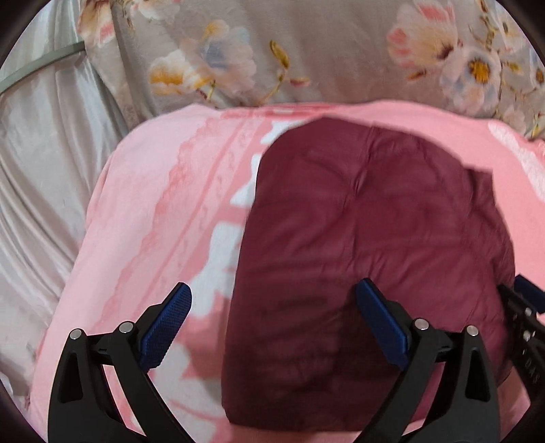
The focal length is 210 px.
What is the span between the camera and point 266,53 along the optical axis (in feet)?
1.071

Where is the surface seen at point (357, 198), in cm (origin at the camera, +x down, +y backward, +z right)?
(-1.7, -14.4, 6.3)

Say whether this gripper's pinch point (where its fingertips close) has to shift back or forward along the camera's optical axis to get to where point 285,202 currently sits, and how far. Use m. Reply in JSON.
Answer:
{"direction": "forward", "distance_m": 0.028}

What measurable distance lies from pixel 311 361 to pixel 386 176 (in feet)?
0.478

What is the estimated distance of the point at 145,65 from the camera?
333 mm

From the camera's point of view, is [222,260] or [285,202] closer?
[285,202]

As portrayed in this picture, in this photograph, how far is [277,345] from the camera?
0.342 ft

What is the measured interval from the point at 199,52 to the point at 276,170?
0.390 m

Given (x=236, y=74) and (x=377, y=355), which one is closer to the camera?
(x=377, y=355)

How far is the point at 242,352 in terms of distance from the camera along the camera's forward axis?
0.113 m

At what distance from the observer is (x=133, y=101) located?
0.374 meters

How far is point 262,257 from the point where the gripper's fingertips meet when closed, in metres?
0.016

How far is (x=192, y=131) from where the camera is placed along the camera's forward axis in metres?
0.371

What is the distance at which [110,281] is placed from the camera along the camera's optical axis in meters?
0.236

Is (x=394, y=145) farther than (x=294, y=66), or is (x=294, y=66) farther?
(x=294, y=66)

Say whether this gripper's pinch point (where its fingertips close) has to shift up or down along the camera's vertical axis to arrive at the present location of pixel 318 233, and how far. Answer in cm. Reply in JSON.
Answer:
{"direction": "up", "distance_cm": 2.7}

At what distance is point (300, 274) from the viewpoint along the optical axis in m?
0.121

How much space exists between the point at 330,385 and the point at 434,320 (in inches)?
2.54

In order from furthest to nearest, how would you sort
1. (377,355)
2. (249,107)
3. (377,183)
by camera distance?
(249,107) > (377,183) > (377,355)

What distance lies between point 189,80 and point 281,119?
248 millimetres

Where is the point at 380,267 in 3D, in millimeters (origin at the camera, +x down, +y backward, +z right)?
(25, -105, 61)

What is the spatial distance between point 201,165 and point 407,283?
327 mm

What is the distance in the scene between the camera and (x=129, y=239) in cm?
27.9

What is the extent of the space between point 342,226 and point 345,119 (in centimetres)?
14.3

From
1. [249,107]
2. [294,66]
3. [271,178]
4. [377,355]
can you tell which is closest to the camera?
[377,355]

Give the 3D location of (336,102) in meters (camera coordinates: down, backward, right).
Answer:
(-0.269, -0.405, 0.145)

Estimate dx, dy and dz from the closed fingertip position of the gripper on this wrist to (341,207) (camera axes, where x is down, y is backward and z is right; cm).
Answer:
(-4.5, -1.1, 4.9)
